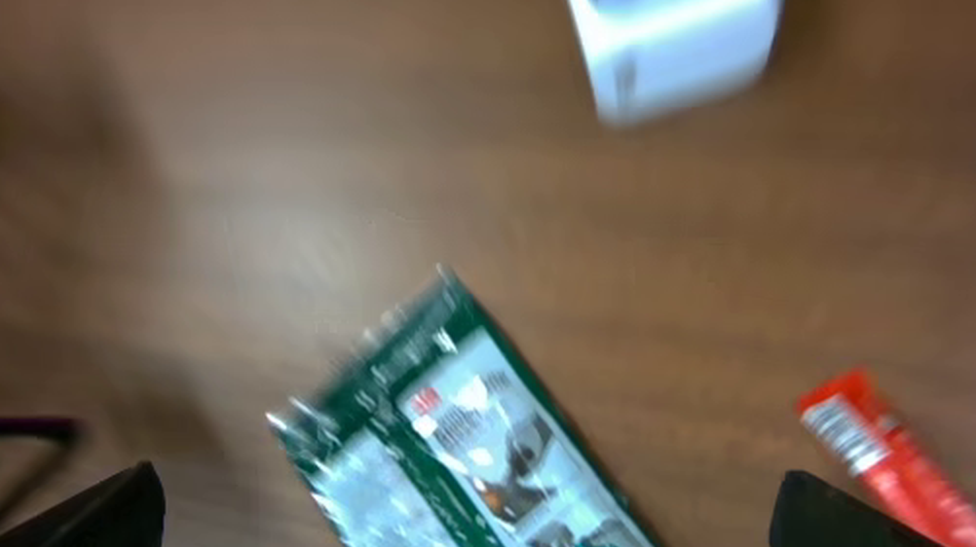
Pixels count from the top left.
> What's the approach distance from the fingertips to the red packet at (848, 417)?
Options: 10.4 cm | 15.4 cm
15.4 cm
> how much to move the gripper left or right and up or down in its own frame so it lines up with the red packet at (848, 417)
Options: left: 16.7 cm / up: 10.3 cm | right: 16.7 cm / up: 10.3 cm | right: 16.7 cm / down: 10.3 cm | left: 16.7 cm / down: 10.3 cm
right: 16.7 cm / down: 10.3 cm
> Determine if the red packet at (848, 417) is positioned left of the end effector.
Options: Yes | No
No
